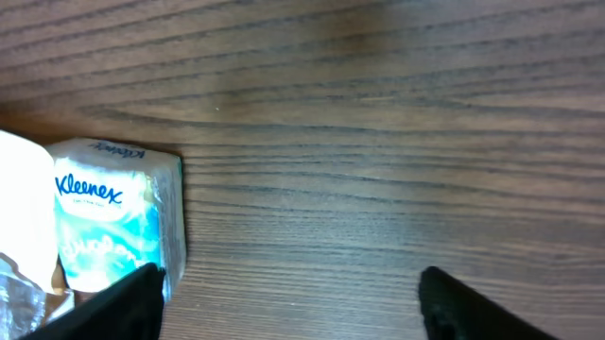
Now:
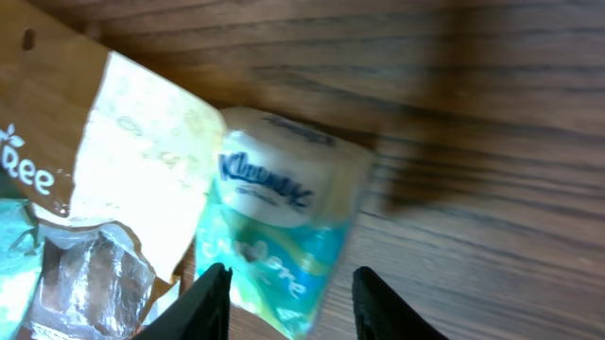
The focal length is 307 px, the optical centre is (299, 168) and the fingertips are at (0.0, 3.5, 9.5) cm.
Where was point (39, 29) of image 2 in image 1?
out of view
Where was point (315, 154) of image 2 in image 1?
[124, 165]
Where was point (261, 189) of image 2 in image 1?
[88, 197]
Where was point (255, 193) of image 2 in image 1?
[86, 200]
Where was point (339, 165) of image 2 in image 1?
[141, 170]
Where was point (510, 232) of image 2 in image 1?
[281, 194]
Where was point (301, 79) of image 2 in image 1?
[115, 112]
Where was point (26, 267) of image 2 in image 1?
out of view
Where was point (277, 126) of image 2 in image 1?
[100, 149]
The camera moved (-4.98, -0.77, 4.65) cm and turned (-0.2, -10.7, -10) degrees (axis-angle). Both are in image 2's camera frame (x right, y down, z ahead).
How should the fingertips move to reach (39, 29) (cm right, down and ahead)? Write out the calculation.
Match in image 1: out of view, so can't triangulate
Depth by eye ≈ 10.2 cm
Right of the camera ≈ -8.8 cm
Down from the camera ≈ -4.7 cm
Offset = (right, down, depth) - fingertips = (-8.8, -4.7, 10.2) - (0.0, 3.5, 9.5) = (-8.8, -8.2, 0.7) cm
Would closing now pinch that exact spot? no
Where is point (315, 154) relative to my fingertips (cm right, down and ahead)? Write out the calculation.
Match in image 1: (124, 165)
Lens distortion: small
Corrected for the turn = (124, 165) rotated by (0.2, 10.7, 10) degrees = (196, 141)
Parallax in x = 196 - 315 = -119 px
Pixels from centre = 196 - 299 = -103 px
Depth = (focal length * move right - pixels from centre * move ahead) / parallax = (307 * (-4.98) - (-103) * 4.65) / (-119) = (-1528.86 - (-478.95)) / (-119) = -1049.91 / (-119) = 8.8 cm
Right of the camera = (x - centre x) * depth / focal length = (315 - 299) * 8.8 / 307 = 0.5 cm
Down from the camera = (y - centre y) * depth / focal length = (154 - 168) * 8.8 / 307 = -0.4 cm
Offset = (right, down, depth) - fingertips = (0.5, -0.4, 8.8) - (0.0, 3.5, 9.5) = (0.5, -3.9, -0.7) cm
Would closing now pinch that exact spot? no
